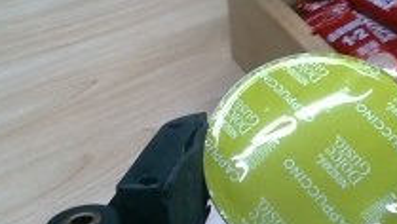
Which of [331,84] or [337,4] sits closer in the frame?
[331,84]

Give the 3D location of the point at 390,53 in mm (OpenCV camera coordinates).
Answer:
(93, -28, 189)

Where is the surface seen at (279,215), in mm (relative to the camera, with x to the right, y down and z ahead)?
(15, 20, 76)

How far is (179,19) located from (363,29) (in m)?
0.177

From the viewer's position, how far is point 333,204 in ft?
0.246

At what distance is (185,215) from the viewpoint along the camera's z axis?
8.0 centimetres

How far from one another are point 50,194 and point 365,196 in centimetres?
21.7

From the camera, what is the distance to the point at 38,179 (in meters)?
0.263

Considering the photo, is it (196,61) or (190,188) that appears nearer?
(190,188)

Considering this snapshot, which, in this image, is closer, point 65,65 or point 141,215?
point 141,215

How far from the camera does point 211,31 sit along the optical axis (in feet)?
1.095

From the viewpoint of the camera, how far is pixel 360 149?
0.259ft

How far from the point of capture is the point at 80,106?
297 mm

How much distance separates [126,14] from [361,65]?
29.3cm

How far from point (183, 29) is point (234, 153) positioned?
10.44 inches

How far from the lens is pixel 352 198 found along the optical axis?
0.075 meters

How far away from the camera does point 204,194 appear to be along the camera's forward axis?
91 millimetres
